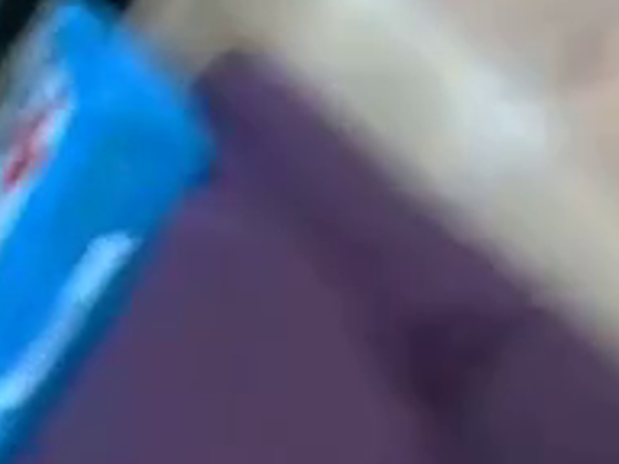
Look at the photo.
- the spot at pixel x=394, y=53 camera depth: 363 millimeters
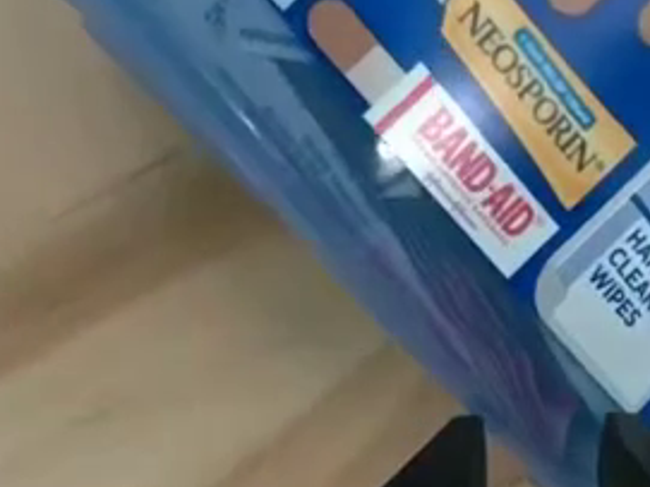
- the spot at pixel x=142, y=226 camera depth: 111 millimeters
